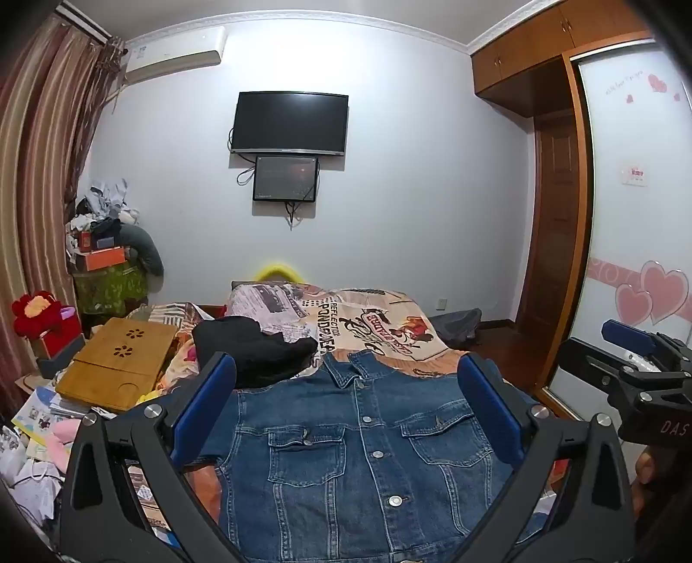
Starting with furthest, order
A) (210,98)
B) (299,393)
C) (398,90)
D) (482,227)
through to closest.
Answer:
(482,227)
(398,90)
(210,98)
(299,393)

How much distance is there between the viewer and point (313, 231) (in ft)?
5.60

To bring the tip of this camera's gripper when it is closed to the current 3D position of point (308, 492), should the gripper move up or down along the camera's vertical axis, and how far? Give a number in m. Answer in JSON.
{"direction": "down", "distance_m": 0.228}

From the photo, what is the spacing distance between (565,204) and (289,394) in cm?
226.9

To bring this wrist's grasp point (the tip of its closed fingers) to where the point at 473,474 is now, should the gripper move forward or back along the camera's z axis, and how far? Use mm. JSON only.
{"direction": "forward", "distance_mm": 130}

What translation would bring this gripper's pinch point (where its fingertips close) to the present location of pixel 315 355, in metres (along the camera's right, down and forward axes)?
(-0.079, 0.161, 0.535)

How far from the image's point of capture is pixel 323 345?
2.340 feet

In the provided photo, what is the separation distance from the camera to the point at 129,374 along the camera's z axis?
0.54 m

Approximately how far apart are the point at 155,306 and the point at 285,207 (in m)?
1.00

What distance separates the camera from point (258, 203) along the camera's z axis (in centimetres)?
159.6

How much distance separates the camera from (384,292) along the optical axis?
1.14 m

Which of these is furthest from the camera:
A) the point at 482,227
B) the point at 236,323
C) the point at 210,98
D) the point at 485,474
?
the point at 482,227

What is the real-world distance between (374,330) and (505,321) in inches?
78.05

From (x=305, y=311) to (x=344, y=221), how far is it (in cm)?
93.4

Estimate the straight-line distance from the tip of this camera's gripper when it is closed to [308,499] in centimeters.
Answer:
25.8

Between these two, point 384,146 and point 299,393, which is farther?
point 384,146

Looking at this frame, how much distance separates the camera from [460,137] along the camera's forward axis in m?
1.71

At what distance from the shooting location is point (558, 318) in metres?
1.59

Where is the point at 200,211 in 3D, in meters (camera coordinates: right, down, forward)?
(-0.960, -0.448, 1.530)

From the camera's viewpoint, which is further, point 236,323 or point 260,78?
point 260,78

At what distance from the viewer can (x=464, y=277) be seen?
2.01 metres

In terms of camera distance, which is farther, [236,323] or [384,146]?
[384,146]

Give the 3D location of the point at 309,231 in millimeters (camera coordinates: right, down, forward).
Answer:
(-239, -310, 1704)

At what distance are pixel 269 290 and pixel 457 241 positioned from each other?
5.014 ft

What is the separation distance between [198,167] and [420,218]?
1.58 metres

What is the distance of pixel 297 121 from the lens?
1.44 m

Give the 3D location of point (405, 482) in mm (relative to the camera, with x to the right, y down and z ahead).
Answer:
(75, 258, 260)
